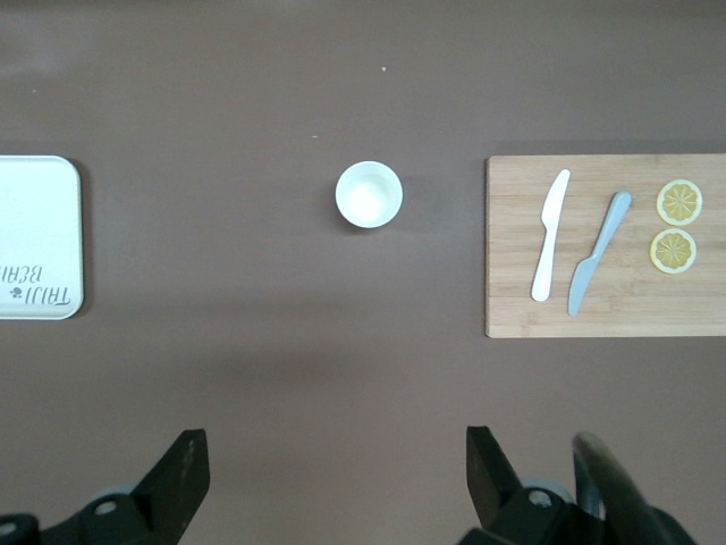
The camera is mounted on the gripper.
Is the spot at (19, 49) less than 100 cm out from the lens? (yes/no)

Yes.

what's the real distance the spot at (441, 61) to the spot at (112, 34)
Tell me briefly.

Straight line: 44.1 cm.

Now find how far the spot at (423, 158) is from the spot at (242, 40). Tell me briefly.

It comes to 28.8 cm.

